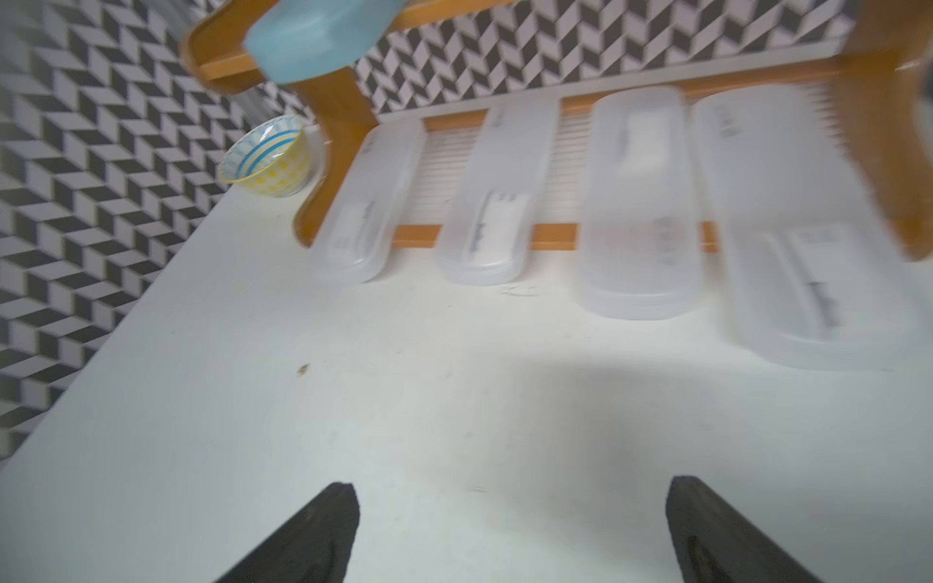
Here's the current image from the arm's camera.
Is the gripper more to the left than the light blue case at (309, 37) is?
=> No.
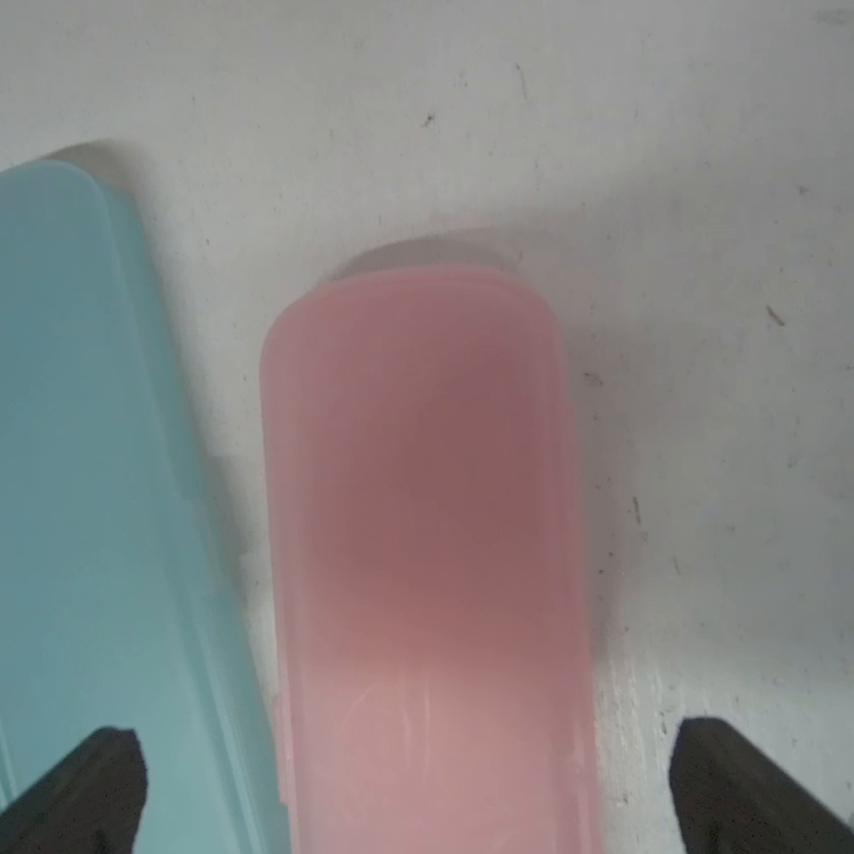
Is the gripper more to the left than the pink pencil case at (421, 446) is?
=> Yes.
